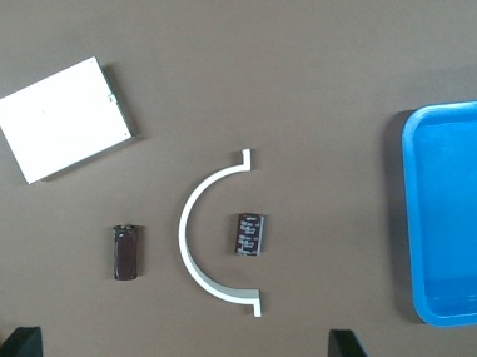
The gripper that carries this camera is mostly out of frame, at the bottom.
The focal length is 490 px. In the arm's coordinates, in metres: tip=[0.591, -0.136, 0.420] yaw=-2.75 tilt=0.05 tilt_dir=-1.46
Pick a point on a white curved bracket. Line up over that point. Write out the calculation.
White curved bracket: pixel (241, 297)
Spot straight below the gripper: (202, 210)
Offset right in the image ≈ 0.044 m
Offset up in the image ≈ -0.104 m
Image right, in the arm's axes = (cos(yaw), sin(yaw)) = (cos(-2.75), sin(-2.75)) = (-0.924, -0.382)
Image up, in the arm's axes = (-sin(yaw), cos(yaw)) = (0.382, -0.924)
Move = offset right * image right + offset up * image up = 0.044 * (-0.924, -0.382) + (-0.104) * (0.382, -0.924) = (-0.080, 0.079) m
New position = tip + move = (0.591, -0.136) + (-0.080, 0.079) = (0.511, -0.057) m
Length of the move = sqrt((-0.080)^2 + 0.079^2) = 0.112 m
Lined up before the move (within 0.02 m)? 0.112 >= 0.02, so no
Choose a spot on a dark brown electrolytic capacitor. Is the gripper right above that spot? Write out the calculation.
Dark brown electrolytic capacitor: pixel (127, 234)
Spot straight below the gripper: (202, 210)
Offset right in the image ≈ -0.088 m
Offset up in the image ≈ -0.025 m
Image right, in the arm's axes = (cos(yaw), sin(yaw)) = (cos(-2.75), sin(-2.75)) = (-0.924, -0.382)
Image up, in the arm's axes = (-sin(yaw), cos(yaw)) = (0.382, -0.924)
Move = offset right * image right + offset up * image up = -0.088 * (-0.924, -0.382) + (-0.025) * (0.382, -0.924) = (0.072, 0.057) m
New position = tip + move = (0.591, -0.136) + (0.072, 0.057) = (0.663, -0.079) m
Length of the move = sqrt(0.072^2 + 0.057^2) = 0.092 m
Lined up (within 0.02 m)? 0.092 >= 0.02, so no
